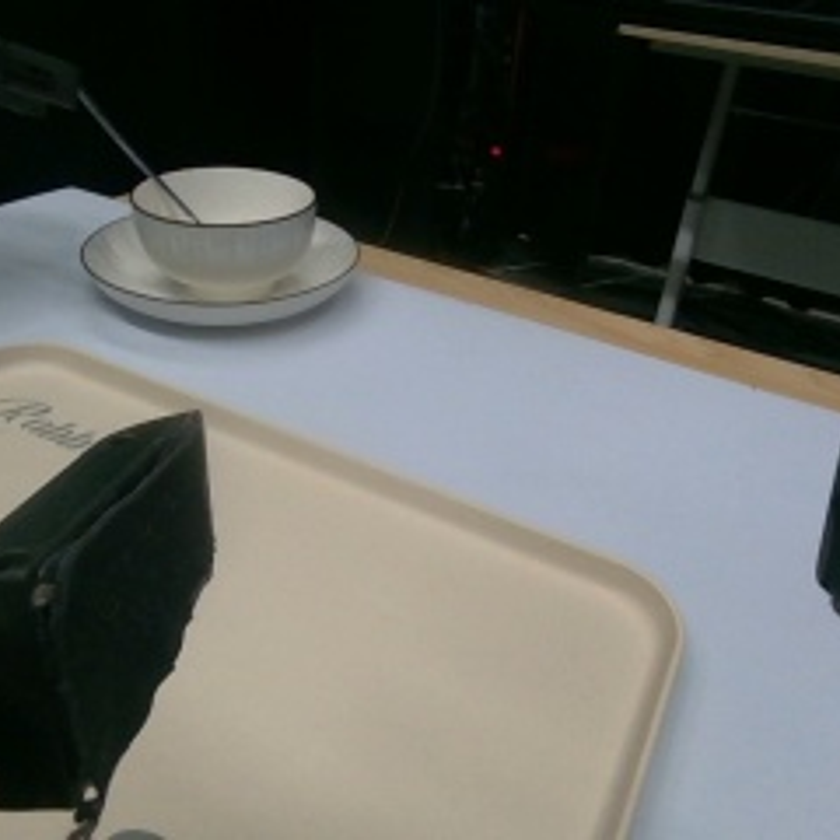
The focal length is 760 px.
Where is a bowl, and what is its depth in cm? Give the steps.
Position in the image: (232, 253)
Endpoints: (138, 234), (313, 234)
Apparent size = 313 − 138 = 175 px
Actual size ≈ 10.4 cm
Distance = focal length × actual size ÷ apparent size = 760 × 10.4 ÷ 175 = 45.2 cm
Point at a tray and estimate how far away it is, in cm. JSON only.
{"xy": [418, 687], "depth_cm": 26.5}
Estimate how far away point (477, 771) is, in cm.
24.1
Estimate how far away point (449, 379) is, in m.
0.450
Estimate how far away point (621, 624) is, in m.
0.298
